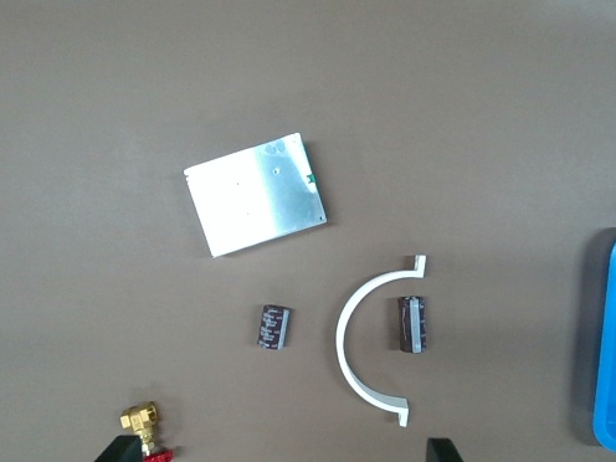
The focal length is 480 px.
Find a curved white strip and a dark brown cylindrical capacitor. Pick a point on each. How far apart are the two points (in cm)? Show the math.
Curved white strip: pixel (391, 404), depth ≈ 55.9 cm
Dark brown cylindrical capacitor: pixel (411, 307), depth ≈ 53.4 cm
Gap across the image ≈ 11.5 cm
Depth gap = 55.9 - 53.4 = 2.5 cm
Distance = √(gap across the image² + depth gap²) = √(11.5² + 2.5²) = 11.8 cm
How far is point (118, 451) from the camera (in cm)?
13.8
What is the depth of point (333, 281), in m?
0.565
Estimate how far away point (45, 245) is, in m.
0.561
